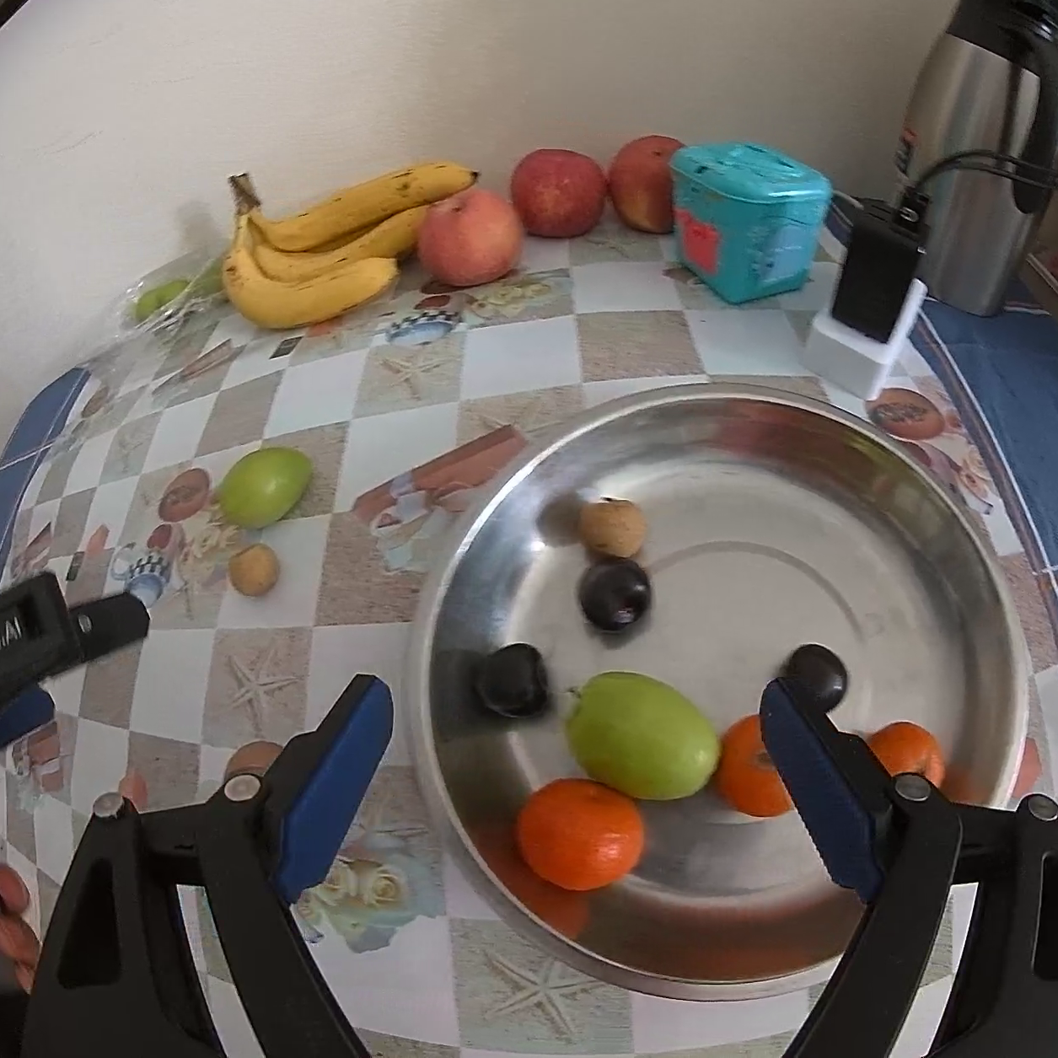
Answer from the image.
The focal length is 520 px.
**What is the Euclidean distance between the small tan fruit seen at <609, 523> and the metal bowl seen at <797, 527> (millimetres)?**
approx 85 millimetres

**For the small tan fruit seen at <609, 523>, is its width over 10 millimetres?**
Yes.

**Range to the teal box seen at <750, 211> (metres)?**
I'd estimate 0.226 metres.

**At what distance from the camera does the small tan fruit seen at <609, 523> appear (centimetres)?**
Somewhere near 20.0 centimetres.

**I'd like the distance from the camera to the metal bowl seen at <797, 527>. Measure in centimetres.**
That's 21.3 centimetres.

